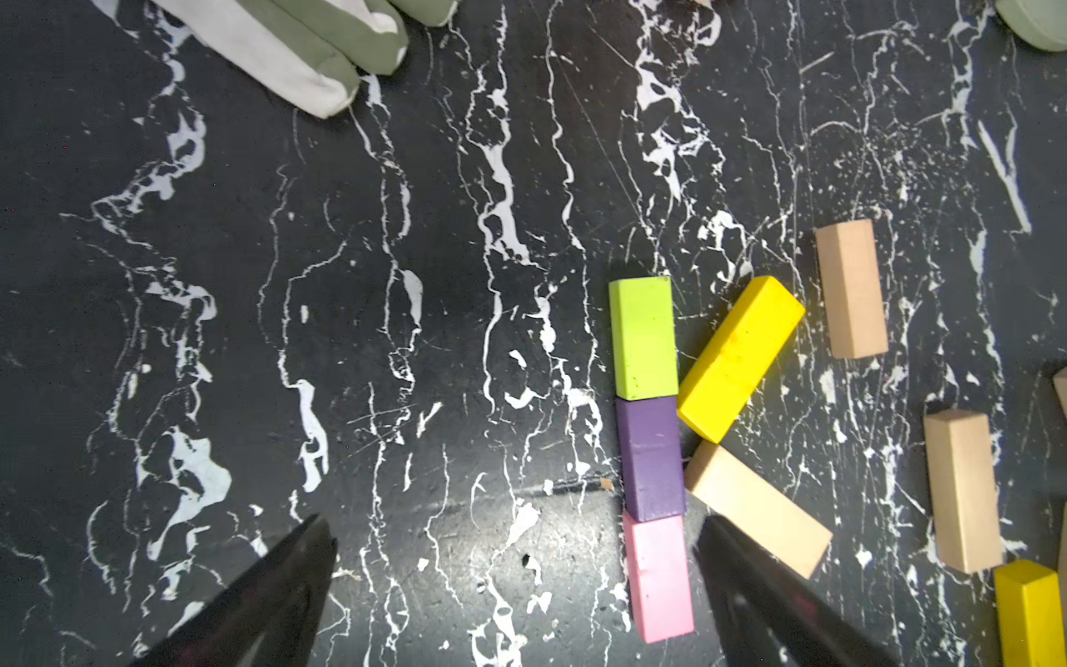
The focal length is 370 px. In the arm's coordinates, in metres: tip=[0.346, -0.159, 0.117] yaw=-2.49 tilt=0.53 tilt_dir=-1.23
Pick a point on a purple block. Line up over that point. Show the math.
Purple block: pixel (650, 443)
Where the gripper would land: (488, 434)
Error right in the picture ~ 0.086 m
Error up in the picture ~ -0.005 m
Picture right, in the arm's axes = (cos(yaw), sin(yaw)) = (cos(-2.49), sin(-2.49)) = (-0.795, -0.606)
Picture up, in the arm's axes = (-sin(yaw), cos(yaw)) = (0.606, -0.795)
Move = error right * picture right + error up * picture up = 0.086 * (-0.795, -0.606) + (-0.005) * (0.606, -0.795) = (-0.071, -0.048) m
New position = tip + move = (0.346, -0.159) + (-0.071, -0.048) = (0.275, -0.207) m
Length of the move = sqrt((-0.071)**2 + (-0.048)**2) = 0.086 m
Already lined up (within 0.02 m)? 0.086 >= 0.02, so no
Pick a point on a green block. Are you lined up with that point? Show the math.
Green block: pixel (642, 311)
Where the gripper would land: (488, 434)
Error right in the picture ~ 0.082 m
Error up in the picture ~ 0.061 m
Picture right, in the arm's axes = (cos(yaw), sin(yaw)) = (cos(-2.49), sin(-2.49)) = (-0.795, -0.606)
Picture up, in the arm's axes = (-sin(yaw), cos(yaw)) = (0.606, -0.795)
Move = error right * picture right + error up * picture up = 0.082 * (-0.795, -0.606) + 0.061 * (0.606, -0.795) = (-0.028, -0.098) m
New position = tip + move = (0.346, -0.159) + (-0.028, -0.098) = (0.318, -0.257) m
Length of the move = sqrt((-0.028)**2 + (-0.098)**2) = 0.102 m
Lined up (within 0.02 m)? 0.102 >= 0.02, so no
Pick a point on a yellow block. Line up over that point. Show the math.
Yellow block: pixel (720, 383)
Where the gripper would land: (488, 434)
Error right in the picture ~ 0.127 m
Error up in the picture ~ 0.024 m
Picture right, in the arm's axes = (cos(yaw), sin(yaw)) = (cos(-2.49), sin(-2.49)) = (-0.795, -0.606)
Picture up, in the arm's axes = (-sin(yaw), cos(yaw)) = (0.606, -0.795)
Move = error right * picture right + error up * picture up = 0.127 * (-0.795, -0.606) + 0.024 * (0.606, -0.795) = (-0.086, -0.096) m
New position = tip + move = (0.346, -0.159) + (-0.086, -0.096) = (0.260, -0.255) m
Length of the move = sqrt((-0.086)**2 + (-0.096)**2) = 0.129 m
Already lined up (within 0.02 m)? 0.129 >= 0.02, so no
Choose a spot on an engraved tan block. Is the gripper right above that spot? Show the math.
Engraved tan block: pixel (850, 279)
Where the gripper would land: (488, 434)
Error right in the picture ~ 0.213 m
Error up in the picture ~ 0.079 m
Picture right, in the arm's axes = (cos(yaw), sin(yaw)) = (cos(-2.49), sin(-2.49)) = (-0.795, -0.606)
Picture up, in the arm's axes = (-sin(yaw), cos(yaw)) = (0.606, -0.795)
Move = error right * picture right + error up * picture up = 0.213 * (-0.795, -0.606) + 0.079 * (0.606, -0.795) = (-0.121, -0.192) m
New position = tip + move = (0.346, -0.159) + (-0.121, -0.192) = (0.225, -0.351) m
Length of the move = sqrt((-0.121)**2 + (-0.192)**2) = 0.227 m
Lined up (within 0.02 m)? 0.227 >= 0.02, so no
